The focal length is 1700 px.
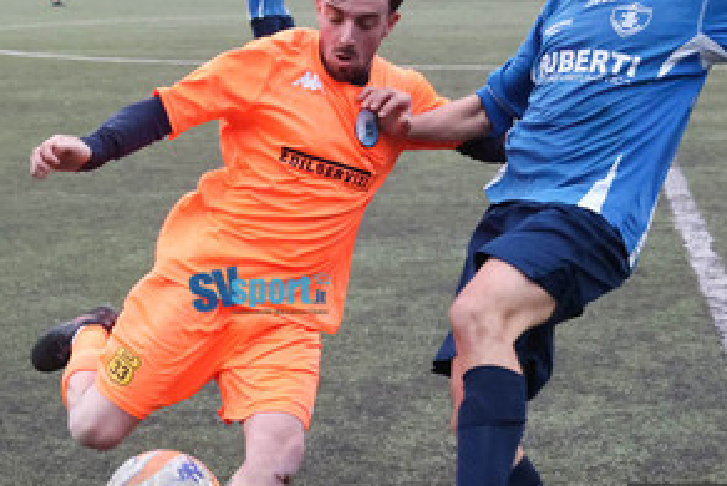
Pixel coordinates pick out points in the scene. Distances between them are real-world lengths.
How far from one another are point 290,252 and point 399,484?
1041 mm

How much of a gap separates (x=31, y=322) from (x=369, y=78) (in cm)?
297

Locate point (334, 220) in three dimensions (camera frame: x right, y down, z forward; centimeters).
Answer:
(-7, -6, 424)

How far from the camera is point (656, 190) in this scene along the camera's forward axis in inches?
160

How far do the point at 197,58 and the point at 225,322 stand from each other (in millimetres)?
14802

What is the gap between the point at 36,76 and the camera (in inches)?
682

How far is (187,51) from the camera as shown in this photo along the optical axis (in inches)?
783

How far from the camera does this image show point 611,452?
5.20 meters

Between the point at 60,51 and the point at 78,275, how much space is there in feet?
43.8

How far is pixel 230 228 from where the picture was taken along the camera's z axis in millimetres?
4203

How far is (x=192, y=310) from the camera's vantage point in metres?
4.15

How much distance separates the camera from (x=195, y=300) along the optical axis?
13.6 feet

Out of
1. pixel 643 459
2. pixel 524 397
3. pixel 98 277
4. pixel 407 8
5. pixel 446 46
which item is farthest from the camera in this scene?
pixel 407 8

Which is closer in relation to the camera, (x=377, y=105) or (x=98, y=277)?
(x=377, y=105)

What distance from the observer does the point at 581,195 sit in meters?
3.91

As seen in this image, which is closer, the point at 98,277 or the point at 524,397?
the point at 524,397

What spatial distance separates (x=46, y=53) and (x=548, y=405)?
15507mm

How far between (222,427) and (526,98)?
1.75 metres

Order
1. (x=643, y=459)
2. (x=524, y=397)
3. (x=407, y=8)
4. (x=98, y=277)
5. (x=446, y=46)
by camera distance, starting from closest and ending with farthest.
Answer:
(x=524, y=397), (x=643, y=459), (x=98, y=277), (x=446, y=46), (x=407, y=8)

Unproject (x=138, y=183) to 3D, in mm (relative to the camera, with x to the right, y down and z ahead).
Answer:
(-1413, -375, 10620)

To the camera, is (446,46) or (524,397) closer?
(524,397)

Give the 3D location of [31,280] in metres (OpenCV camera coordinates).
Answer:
(-1.50, 0.17, 7.62)

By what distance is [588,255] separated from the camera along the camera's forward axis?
382 centimetres
